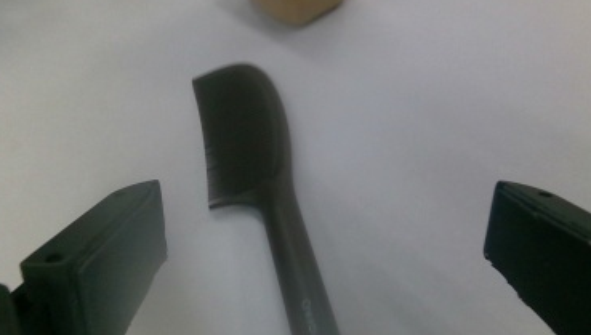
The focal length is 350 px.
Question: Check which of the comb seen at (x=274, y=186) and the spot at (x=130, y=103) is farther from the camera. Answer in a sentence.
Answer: Of the comb seen at (x=274, y=186) and the spot at (x=130, y=103), the one sitting further away is the spot at (x=130, y=103).

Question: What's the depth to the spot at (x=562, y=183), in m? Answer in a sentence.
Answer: The spot at (x=562, y=183) sits 0.169m from the camera.

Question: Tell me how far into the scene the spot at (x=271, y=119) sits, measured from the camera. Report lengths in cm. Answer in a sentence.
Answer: The depth of the spot at (x=271, y=119) is 20.8cm.

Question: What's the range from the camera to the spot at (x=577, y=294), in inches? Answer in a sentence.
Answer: The z-distance from the camera to the spot at (x=577, y=294) is 2.7in.

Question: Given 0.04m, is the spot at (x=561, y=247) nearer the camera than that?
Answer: no

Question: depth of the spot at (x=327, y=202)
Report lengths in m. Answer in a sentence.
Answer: The estimated depth of the spot at (x=327, y=202) from the camera is 0.182m.

